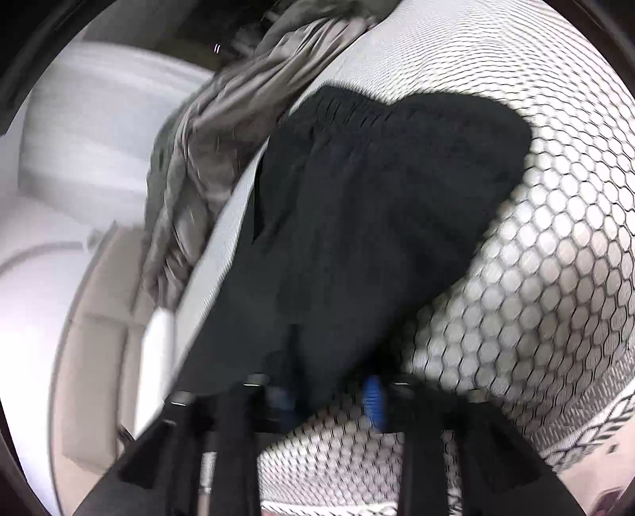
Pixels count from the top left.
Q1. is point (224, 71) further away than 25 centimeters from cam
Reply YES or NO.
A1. YES

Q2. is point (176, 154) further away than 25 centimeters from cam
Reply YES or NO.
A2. YES

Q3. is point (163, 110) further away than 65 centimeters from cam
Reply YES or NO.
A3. YES

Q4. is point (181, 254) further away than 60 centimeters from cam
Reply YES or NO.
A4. YES

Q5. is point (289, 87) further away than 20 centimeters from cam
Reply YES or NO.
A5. YES

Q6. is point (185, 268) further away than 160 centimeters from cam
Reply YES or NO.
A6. NO

